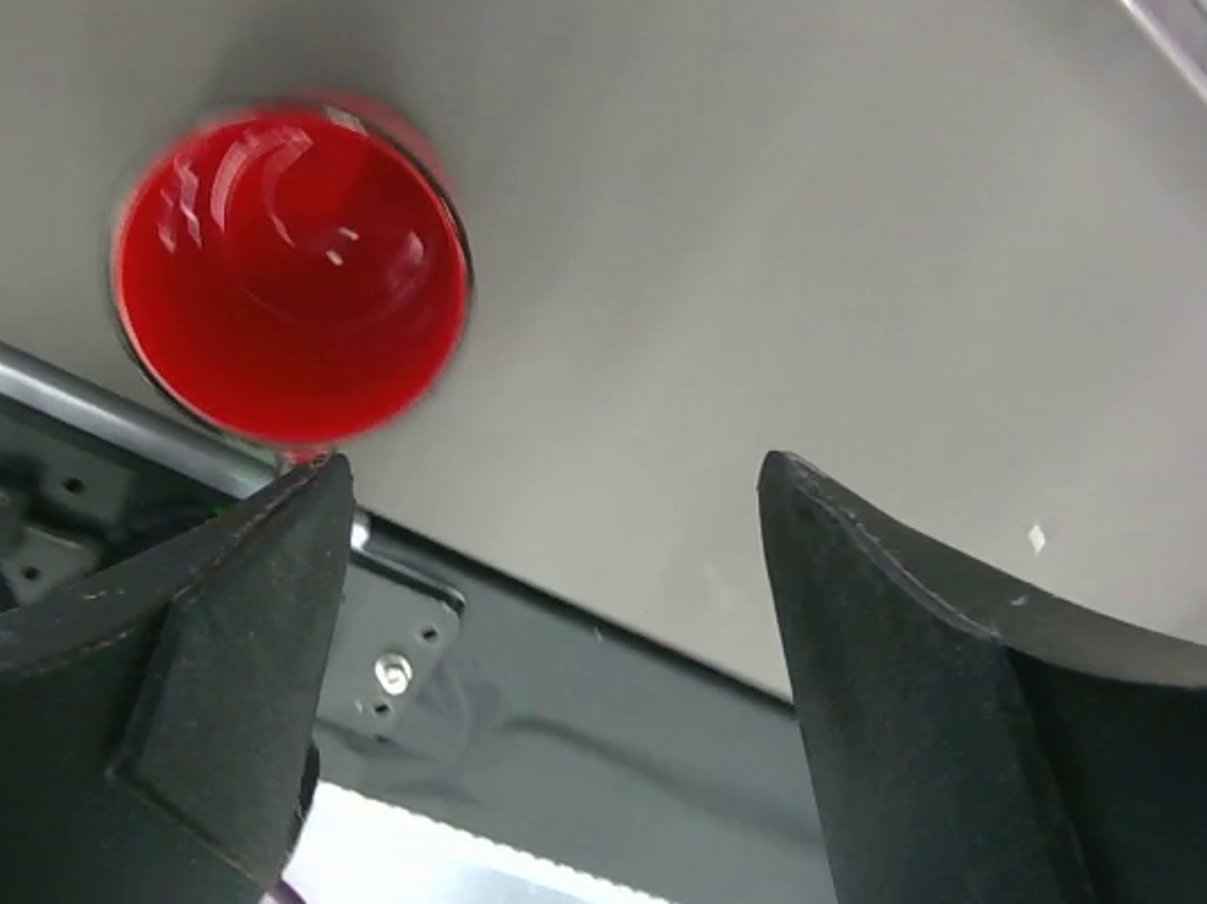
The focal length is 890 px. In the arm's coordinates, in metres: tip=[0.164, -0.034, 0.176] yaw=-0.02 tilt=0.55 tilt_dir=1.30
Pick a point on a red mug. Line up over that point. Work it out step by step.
Red mug: pixel (293, 259)
Going straight down, the gripper lands at: (487, 258)
Offset right in the picture: about -0.065 m
Offset up in the picture: about 0.003 m
Picture right, in the arm's axes = (cos(yaw), sin(yaw)) = (cos(-0.02), sin(-0.02)) = (1.000, -0.020)
Picture up, in the arm's axes = (-sin(yaw), cos(yaw)) = (0.020, 1.000)
Move = offset right * picture right + offset up * picture up = -0.065 * (1.000, -0.020) + 0.003 * (0.020, 1.000) = (-0.065, 0.004) m
Target = tip + move = (0.164, -0.034) + (-0.065, 0.004) = (0.099, -0.030) m
Length of the move = sqrt((-0.065)^2 + 0.004^2) = 0.065 m
Lined up to begin with (within 0.02 m)? 0.065 >= 0.02, so no
